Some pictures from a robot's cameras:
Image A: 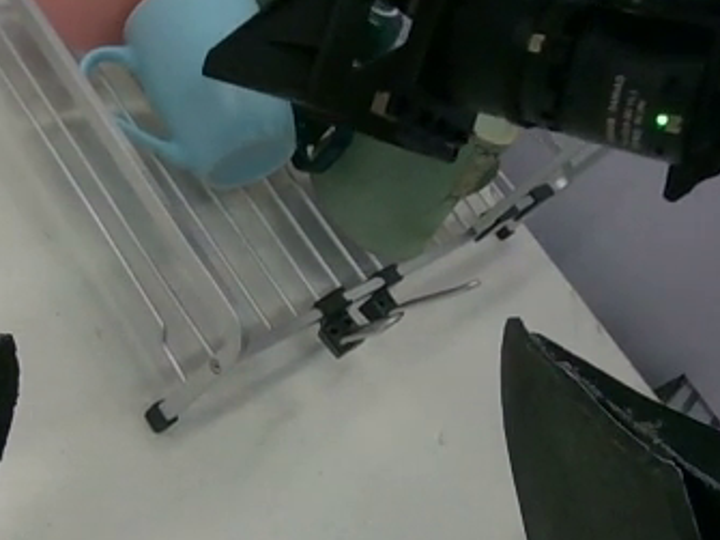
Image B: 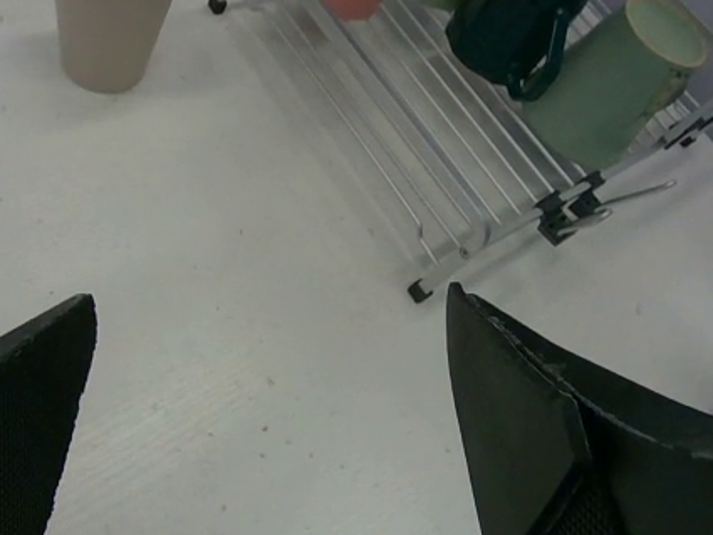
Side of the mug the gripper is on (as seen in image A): right
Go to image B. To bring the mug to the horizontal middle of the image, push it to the left.
